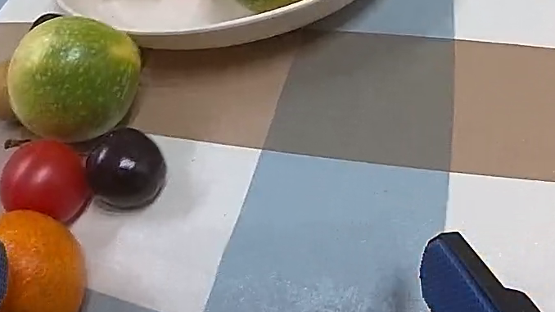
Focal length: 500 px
<question>Where would the dark purple fruit @ x=124, y=165 land, top or bottom, once the image is given a quarter-turn counterclockwise?
A. bottom
B. top</question>
<answer>A.</answer>
<question>If the camera had to face away from the dark purple fruit @ x=124, y=165, which way would it rotate, left or right?
A. right
B. left</question>
<answer>A.</answer>
